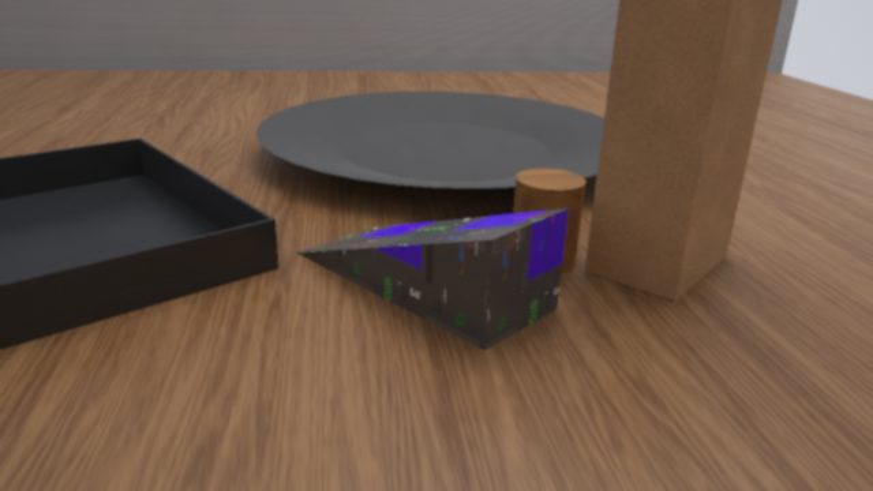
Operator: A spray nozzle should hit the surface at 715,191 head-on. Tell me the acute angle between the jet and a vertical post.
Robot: approximately 90 degrees
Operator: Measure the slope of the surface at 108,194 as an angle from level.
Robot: approximately 0 degrees
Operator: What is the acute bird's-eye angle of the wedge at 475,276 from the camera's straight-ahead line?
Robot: approximately 47 degrees
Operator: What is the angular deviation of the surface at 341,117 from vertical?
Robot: approximately 74 degrees
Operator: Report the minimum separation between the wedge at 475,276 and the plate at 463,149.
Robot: approximately 1.0 in
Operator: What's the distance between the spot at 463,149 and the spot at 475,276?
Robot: approximately 9.2 in
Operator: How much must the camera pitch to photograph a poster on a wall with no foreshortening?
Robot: approximately 24 degrees
